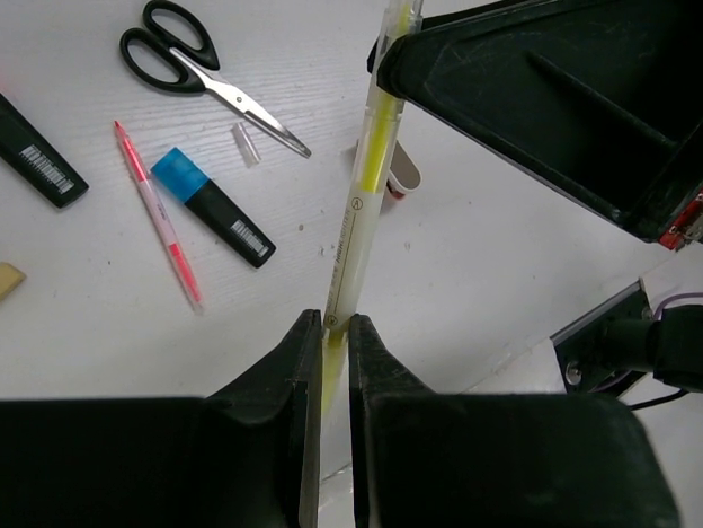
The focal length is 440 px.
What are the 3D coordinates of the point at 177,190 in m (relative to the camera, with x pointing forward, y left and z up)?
(0.316, 0.124, 0.053)

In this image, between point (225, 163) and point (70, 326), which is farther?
point (225, 163)

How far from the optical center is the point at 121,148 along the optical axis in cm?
31.1

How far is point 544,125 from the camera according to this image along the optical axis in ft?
0.38

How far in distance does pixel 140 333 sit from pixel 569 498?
1.071 feet

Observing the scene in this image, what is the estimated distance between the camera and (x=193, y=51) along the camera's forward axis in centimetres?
33.0

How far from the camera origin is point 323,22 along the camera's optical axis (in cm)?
39.2

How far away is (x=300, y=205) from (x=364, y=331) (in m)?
0.27

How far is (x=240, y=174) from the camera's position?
35.0 centimetres

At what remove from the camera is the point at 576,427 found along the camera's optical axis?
32mm

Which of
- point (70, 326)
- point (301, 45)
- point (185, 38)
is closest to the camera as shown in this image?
point (70, 326)

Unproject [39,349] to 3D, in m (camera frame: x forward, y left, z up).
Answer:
(0.282, 0.200, -0.055)

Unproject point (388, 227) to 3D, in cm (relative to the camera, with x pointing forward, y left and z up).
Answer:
(41.3, -3.4, 3.4)

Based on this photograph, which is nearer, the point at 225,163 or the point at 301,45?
the point at 225,163

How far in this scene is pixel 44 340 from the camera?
11.16 inches

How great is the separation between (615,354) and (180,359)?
48.6 cm

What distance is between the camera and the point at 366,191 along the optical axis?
125mm

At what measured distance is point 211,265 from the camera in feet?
1.10

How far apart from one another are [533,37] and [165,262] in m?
0.28

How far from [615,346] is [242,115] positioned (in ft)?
1.60

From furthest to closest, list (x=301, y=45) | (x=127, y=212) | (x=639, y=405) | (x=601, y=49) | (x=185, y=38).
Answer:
1. (x=639, y=405)
2. (x=301, y=45)
3. (x=185, y=38)
4. (x=127, y=212)
5. (x=601, y=49)

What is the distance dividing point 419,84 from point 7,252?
0.29 m
